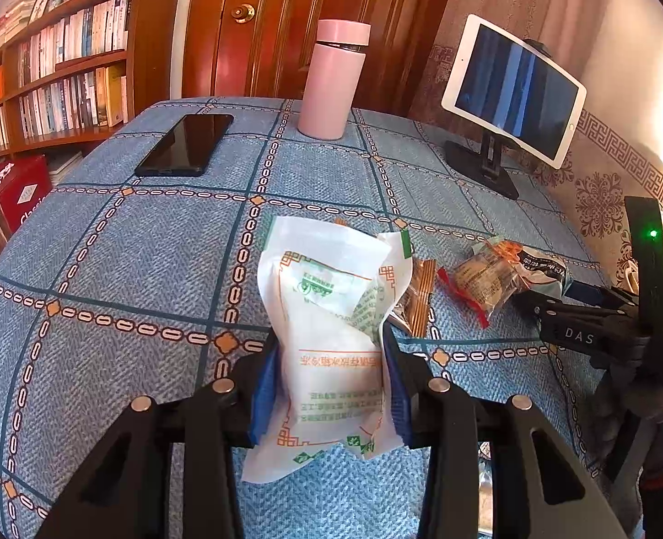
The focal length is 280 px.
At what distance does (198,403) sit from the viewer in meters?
0.068

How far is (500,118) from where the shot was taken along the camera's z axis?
0.319 metres

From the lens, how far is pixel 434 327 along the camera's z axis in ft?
0.572

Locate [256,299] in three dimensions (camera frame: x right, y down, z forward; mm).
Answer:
(-44, 18, 161)

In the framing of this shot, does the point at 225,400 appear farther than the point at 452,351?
No

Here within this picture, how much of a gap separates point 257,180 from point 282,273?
0.547 feet

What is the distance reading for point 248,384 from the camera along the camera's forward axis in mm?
81

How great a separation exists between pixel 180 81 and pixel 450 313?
1074 mm

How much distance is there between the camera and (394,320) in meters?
0.164

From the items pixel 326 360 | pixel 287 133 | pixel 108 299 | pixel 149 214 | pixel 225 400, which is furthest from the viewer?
pixel 287 133

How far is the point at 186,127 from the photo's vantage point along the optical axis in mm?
288

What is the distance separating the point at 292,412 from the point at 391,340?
47 millimetres

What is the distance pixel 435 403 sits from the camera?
72 millimetres

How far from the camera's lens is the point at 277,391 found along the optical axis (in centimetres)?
9.8

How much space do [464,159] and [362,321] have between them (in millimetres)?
420

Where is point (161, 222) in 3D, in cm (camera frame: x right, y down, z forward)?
(-12.9, -3.5, 18.4)

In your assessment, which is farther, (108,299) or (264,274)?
(108,299)

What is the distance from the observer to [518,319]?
197 millimetres

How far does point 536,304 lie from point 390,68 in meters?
0.902

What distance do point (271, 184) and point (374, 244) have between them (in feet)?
0.514

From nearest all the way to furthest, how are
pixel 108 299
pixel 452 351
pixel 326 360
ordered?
pixel 326 360, pixel 108 299, pixel 452 351

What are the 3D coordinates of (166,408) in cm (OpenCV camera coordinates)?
(-5.2, 4.4, 7.0)

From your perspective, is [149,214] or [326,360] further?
[149,214]
